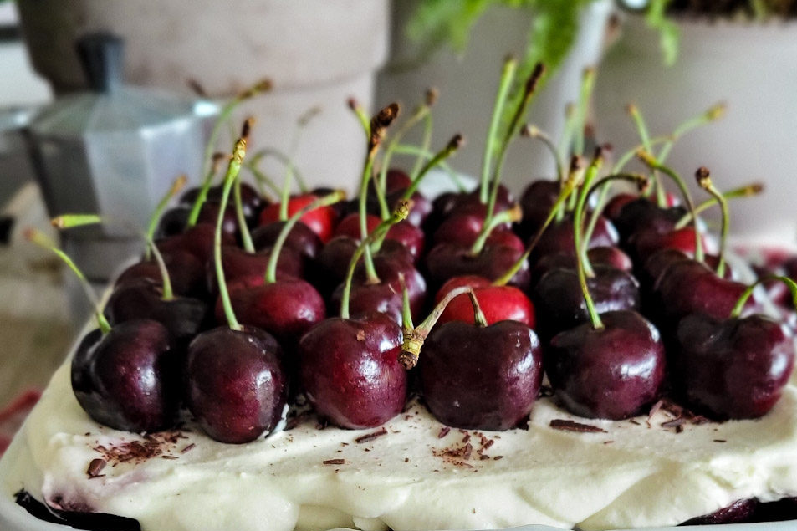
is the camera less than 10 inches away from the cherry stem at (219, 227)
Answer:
no
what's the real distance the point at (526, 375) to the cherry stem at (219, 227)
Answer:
3.3 inches
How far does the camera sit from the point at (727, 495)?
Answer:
14.8 inches
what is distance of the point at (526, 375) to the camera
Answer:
15.4 inches
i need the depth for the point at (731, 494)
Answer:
14.8 inches
